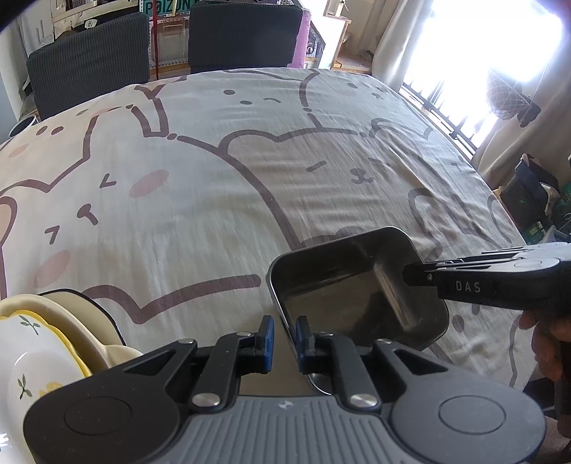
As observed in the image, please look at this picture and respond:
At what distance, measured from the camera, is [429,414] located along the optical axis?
0.161 feet

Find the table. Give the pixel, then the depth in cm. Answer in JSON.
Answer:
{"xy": [213, 178], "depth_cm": 28.0}

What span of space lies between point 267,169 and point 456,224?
0.917 ft

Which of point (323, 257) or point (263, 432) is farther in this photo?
point (323, 257)

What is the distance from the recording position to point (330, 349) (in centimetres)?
9.4

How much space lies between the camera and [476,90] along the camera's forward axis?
5.144 ft

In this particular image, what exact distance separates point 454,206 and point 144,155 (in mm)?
444

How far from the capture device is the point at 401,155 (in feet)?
1.230

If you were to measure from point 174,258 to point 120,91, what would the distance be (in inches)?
14.75

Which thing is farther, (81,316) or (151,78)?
(151,78)

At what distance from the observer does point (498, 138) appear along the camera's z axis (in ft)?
4.686

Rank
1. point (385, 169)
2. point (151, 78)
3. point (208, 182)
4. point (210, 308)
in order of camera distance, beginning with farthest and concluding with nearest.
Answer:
point (151, 78) → point (385, 169) → point (208, 182) → point (210, 308)

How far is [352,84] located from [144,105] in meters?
0.431

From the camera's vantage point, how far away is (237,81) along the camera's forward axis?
1.306 ft

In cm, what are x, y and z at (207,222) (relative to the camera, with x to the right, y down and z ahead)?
(-7.5, -3.7, 25.1)

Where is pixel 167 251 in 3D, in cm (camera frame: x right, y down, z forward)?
(-10.8, -0.9, 22.8)

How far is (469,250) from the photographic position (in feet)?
1.008

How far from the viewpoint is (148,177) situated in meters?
0.264
